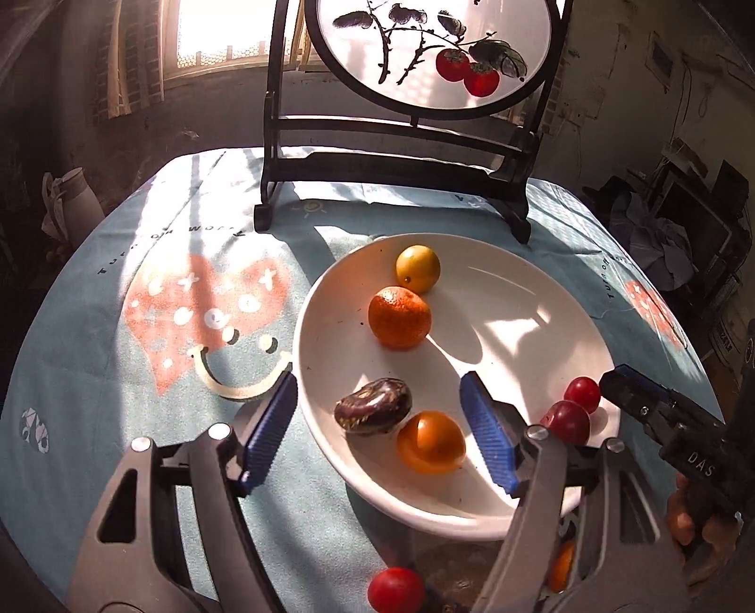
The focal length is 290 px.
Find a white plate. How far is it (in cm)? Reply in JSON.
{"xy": [504, 322], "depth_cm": 24.0}
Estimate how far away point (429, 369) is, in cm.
19.8
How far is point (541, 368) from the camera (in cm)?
20.9
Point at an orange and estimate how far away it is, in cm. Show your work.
Pixel: (399, 318)
Edge pixels: (373, 297), (423, 339)
Size in pixels = sqrt((423 - 373)**2 + (339 - 297)**2) = 65 px
Actual size ~ 4.4 cm
Depth = focal length * actual size / size in pixels = 290 * 4.4 / 65 = 19.6 cm
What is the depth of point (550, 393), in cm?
19.3
